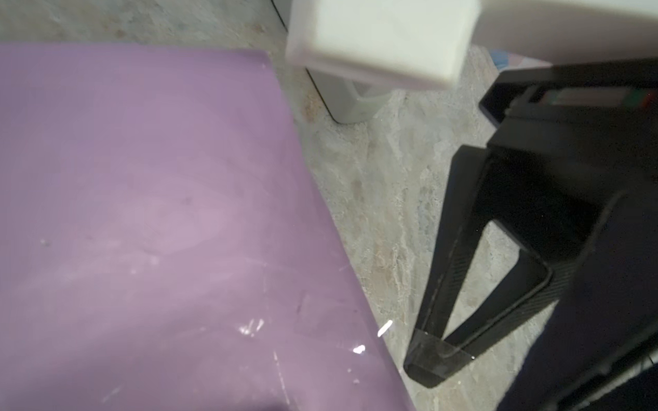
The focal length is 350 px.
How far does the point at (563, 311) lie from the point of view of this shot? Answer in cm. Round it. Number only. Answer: 8
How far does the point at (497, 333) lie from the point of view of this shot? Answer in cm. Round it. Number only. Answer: 13
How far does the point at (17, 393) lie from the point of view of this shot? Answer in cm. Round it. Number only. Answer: 6
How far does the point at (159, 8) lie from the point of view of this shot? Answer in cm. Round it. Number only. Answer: 21
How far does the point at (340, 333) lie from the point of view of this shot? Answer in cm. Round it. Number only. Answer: 11
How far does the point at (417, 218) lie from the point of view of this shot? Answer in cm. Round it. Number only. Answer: 29
